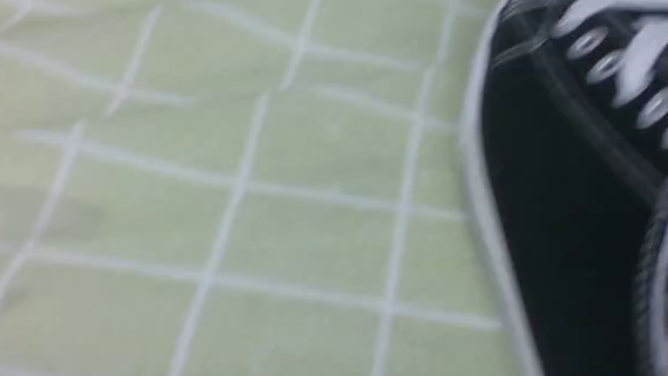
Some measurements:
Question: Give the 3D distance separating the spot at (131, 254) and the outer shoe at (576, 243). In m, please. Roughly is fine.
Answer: 0.12 metres or so.

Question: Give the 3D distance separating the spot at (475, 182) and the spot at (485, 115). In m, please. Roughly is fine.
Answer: 0.02 metres or so.

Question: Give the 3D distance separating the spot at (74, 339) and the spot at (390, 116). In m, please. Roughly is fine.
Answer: 0.12 metres or so.

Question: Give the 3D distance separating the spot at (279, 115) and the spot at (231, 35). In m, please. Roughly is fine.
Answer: 0.04 metres or so.

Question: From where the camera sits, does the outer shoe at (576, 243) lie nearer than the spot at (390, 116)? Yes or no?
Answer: Yes

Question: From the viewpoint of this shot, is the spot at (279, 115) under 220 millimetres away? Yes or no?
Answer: No

